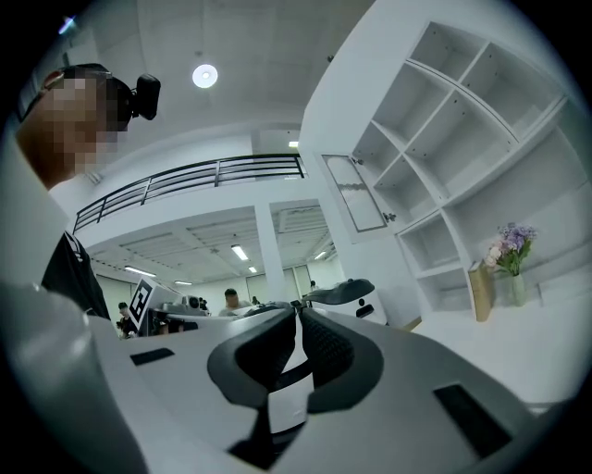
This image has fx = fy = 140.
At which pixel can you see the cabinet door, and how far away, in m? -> x=360, y=193, 0.76 m
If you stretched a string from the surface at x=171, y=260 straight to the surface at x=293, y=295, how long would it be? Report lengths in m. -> The direct distance between the surface at x=171, y=260 and the surface at x=293, y=295 works out to 4.63 m.
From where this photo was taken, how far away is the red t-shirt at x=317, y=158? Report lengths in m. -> There isn't a red t-shirt in this view.
